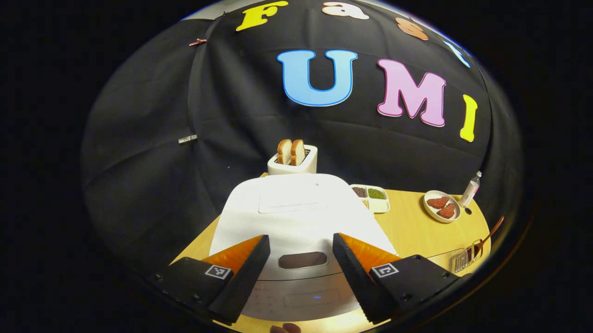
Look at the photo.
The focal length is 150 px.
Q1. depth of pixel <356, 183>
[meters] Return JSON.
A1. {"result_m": 0.641}

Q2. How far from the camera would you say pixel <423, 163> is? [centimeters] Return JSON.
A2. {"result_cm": 48.9}

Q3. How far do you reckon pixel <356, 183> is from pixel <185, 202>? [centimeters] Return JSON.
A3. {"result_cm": 90.0}

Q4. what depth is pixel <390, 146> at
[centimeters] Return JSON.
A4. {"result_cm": 51.3}

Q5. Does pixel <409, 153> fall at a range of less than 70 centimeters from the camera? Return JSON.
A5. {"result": true}

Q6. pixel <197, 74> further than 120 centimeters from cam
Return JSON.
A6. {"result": false}

